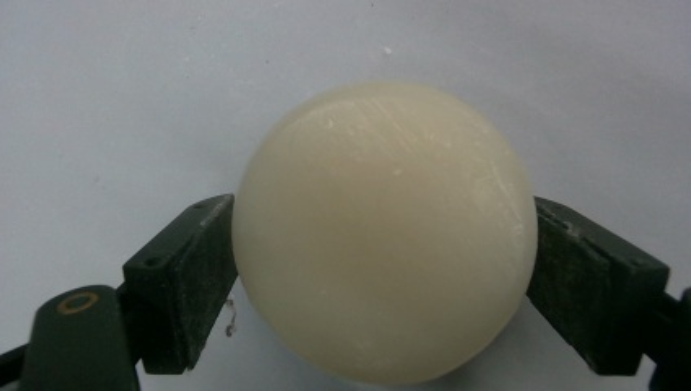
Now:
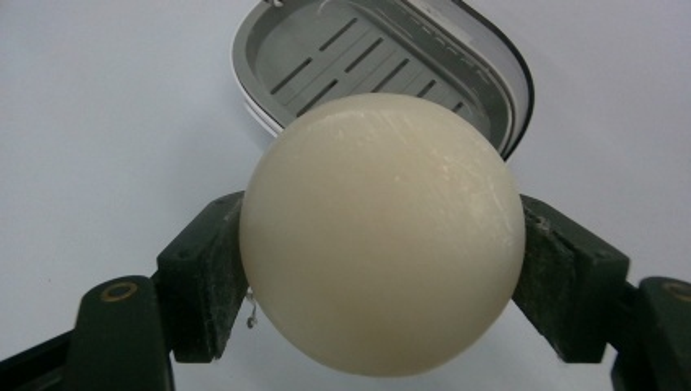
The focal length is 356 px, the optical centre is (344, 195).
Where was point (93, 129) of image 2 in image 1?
out of view
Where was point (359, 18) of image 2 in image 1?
out of view
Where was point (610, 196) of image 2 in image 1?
out of view
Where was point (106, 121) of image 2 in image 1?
out of view
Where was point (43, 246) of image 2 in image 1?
out of view
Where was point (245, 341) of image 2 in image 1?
out of view
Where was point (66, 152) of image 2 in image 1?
out of view
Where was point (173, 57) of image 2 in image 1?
out of view
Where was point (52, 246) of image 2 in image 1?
out of view
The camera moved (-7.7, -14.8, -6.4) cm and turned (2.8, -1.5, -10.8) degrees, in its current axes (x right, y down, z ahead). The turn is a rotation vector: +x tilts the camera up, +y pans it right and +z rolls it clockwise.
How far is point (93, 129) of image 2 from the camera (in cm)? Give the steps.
Same point in image 1: out of view, so can't triangulate
Depth by eye ≈ 22.4 cm
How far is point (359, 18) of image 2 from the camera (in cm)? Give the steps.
Same point in image 1: out of view, so can't triangulate
Depth by eye ≈ 17.1 cm
